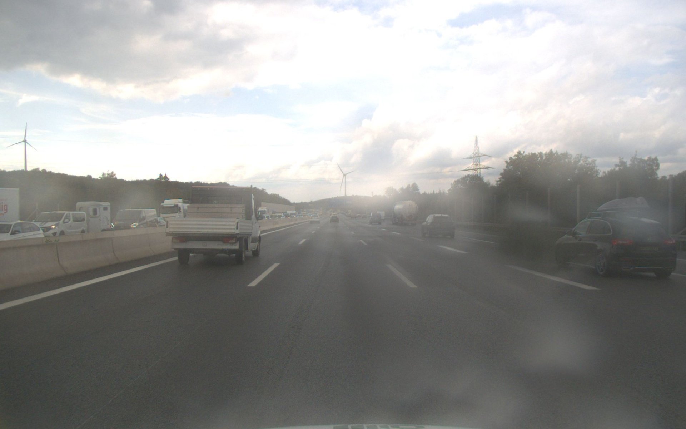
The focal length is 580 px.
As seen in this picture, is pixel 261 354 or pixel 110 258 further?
pixel 110 258

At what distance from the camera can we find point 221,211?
1660 cm

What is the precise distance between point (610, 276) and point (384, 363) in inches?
426

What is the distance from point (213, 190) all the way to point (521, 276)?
30.0ft

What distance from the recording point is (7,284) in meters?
11.5

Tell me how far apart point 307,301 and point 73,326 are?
3.80m

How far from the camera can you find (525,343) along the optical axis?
22.5ft

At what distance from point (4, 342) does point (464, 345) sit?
539 cm

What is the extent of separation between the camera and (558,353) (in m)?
6.33

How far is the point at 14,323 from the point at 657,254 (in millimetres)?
13085

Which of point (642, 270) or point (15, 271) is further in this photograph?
point (642, 270)

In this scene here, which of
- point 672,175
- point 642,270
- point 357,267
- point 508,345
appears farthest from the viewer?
point 672,175

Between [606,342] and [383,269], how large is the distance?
9558 millimetres

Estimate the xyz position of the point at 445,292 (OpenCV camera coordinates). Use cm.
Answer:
(186, 150, 1107)

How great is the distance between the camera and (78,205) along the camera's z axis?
42.5 m

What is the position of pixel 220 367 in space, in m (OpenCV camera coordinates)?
(-1.27, 1.48, 5.73)

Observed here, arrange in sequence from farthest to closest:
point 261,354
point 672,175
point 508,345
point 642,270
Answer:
point 672,175
point 642,270
point 508,345
point 261,354

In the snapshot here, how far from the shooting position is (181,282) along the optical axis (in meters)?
12.6

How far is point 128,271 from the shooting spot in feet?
49.5

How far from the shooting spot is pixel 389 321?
811cm

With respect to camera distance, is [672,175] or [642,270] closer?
[642,270]

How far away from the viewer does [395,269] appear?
1607 centimetres

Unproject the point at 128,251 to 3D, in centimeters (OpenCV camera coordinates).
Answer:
(-713, 124, 1870)
